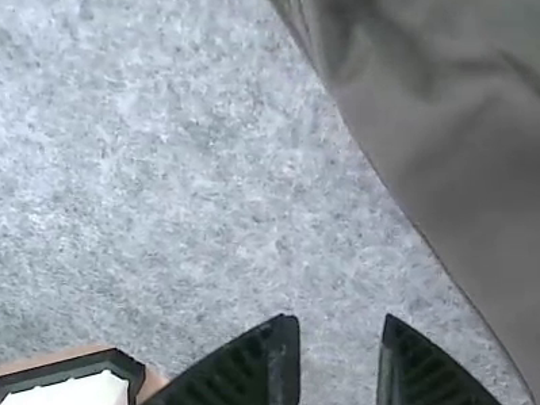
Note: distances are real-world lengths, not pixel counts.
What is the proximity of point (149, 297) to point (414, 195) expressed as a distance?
9.8 centimetres

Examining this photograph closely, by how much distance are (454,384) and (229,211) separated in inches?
4.03

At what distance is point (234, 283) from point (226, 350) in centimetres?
8.8

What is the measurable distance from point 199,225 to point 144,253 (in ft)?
0.075

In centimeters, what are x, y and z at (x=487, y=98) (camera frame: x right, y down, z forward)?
(5.8, -2.8, 15.9)

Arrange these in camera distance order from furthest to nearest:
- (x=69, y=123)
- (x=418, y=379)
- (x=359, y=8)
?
1. (x=69, y=123)
2. (x=359, y=8)
3. (x=418, y=379)

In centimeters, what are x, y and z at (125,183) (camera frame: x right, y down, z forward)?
(-4.4, -0.6, 19.3)

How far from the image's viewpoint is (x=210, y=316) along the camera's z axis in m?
0.213

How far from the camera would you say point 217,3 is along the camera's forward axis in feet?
0.530

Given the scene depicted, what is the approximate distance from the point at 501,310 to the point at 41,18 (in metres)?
0.159

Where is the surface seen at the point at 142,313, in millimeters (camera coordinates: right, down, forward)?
(-44, 39, 218)

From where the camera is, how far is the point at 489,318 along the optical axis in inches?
7.57

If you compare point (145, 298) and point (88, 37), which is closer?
point (88, 37)

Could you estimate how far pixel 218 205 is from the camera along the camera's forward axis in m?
0.191

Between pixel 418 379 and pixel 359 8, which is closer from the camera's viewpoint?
pixel 418 379

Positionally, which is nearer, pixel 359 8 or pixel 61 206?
pixel 359 8

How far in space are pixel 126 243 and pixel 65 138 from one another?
3.8 centimetres

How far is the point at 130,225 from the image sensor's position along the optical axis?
0.201 m

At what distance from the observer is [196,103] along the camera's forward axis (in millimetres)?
176

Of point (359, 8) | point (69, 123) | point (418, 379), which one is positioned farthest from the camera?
point (69, 123)

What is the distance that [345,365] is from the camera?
21.3 centimetres

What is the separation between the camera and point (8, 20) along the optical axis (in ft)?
0.575

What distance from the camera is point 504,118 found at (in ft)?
0.528
